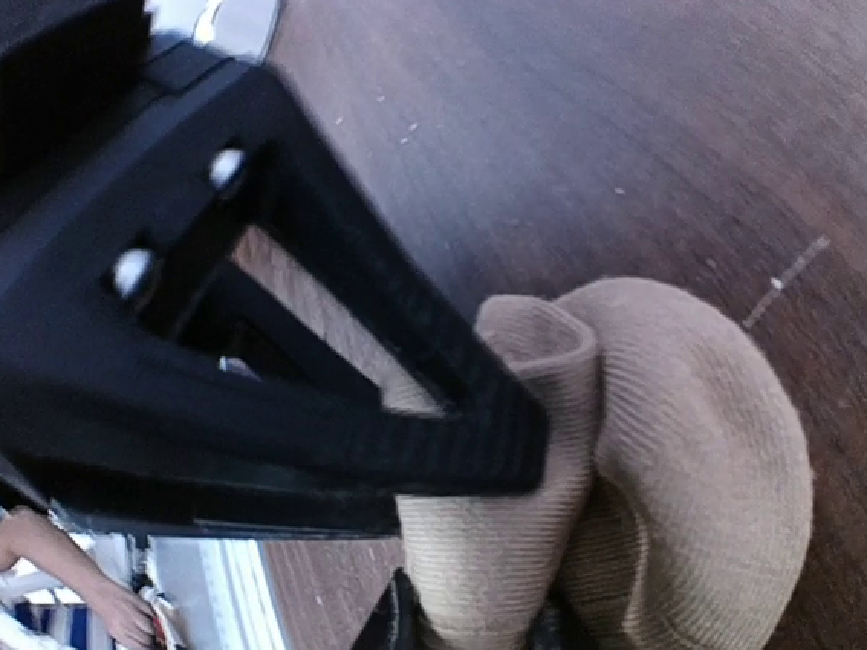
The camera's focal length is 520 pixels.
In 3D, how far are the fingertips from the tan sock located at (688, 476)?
5.2 cm

